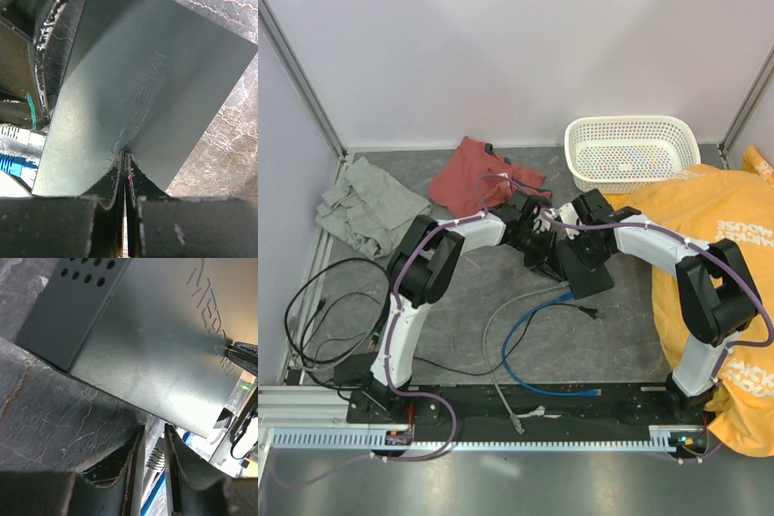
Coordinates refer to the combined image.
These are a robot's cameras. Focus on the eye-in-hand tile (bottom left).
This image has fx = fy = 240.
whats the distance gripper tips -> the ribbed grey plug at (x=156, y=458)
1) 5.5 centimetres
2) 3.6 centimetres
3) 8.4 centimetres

2) 3.6 centimetres

